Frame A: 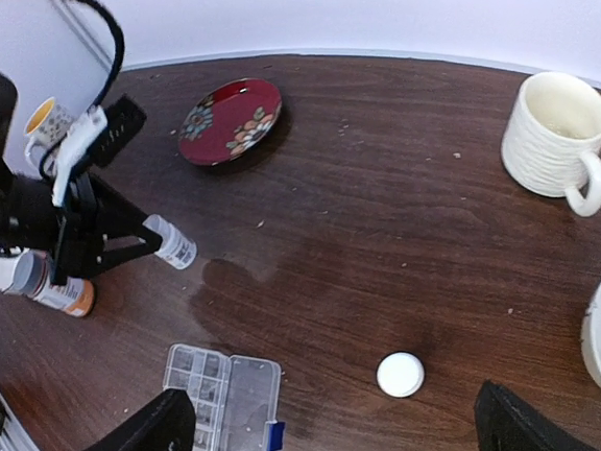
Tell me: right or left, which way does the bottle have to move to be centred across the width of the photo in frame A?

Right

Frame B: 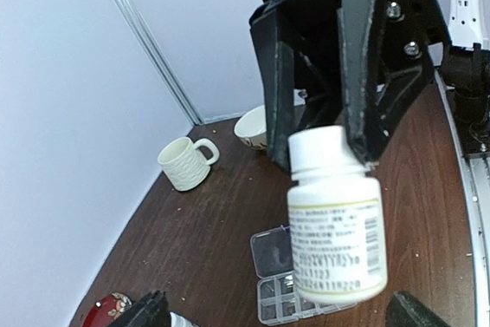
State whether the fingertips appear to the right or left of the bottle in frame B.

Left

